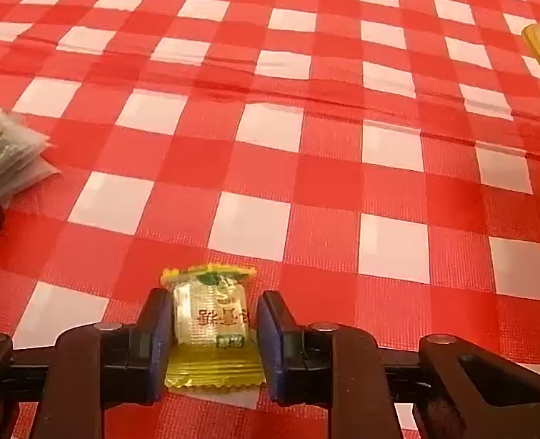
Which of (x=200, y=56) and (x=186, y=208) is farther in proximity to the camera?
(x=200, y=56)

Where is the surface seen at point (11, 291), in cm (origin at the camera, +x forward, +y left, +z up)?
(17.1, 8.9, -2.7)

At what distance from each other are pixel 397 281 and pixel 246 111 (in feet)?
0.348

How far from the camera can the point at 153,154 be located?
22.0 centimetres

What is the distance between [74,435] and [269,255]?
0.437ft

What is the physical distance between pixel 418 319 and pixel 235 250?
0.070 m

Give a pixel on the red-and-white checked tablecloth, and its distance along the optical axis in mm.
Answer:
(216, 23), 294 mm

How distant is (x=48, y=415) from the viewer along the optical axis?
0.215 feet

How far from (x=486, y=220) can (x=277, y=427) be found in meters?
0.123

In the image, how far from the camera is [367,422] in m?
0.069

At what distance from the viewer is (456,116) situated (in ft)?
0.835

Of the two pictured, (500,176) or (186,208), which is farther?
(500,176)

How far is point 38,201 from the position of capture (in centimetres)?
19.8

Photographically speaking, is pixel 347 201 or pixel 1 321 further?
pixel 347 201

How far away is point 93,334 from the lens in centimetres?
9.1

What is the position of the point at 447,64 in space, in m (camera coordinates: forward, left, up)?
(0.287, -0.104, 0.086)

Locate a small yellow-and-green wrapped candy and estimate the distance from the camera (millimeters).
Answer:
[212,324], 137 millimeters

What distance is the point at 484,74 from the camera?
0.936ft

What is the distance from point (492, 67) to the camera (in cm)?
29.2
